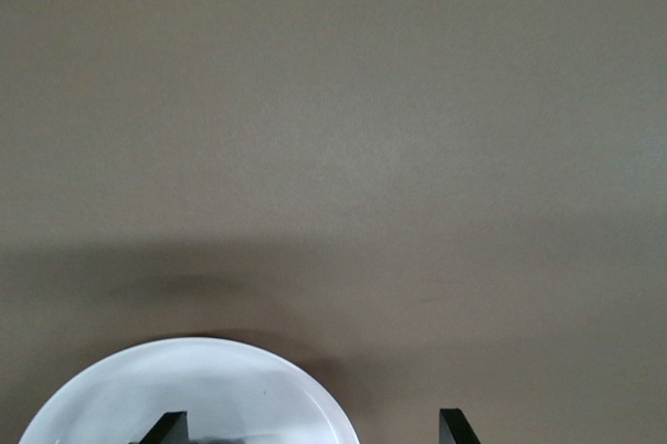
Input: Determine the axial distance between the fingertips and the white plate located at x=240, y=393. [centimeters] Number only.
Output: 7.1
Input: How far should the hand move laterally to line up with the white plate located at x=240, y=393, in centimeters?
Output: left by 4.5
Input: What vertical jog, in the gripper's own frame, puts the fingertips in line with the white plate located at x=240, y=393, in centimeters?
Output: down by 2.1
